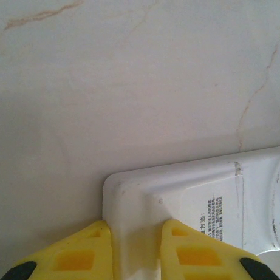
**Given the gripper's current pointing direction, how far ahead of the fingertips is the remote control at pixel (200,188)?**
1.2 centimetres.

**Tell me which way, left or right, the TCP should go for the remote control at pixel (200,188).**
Right.

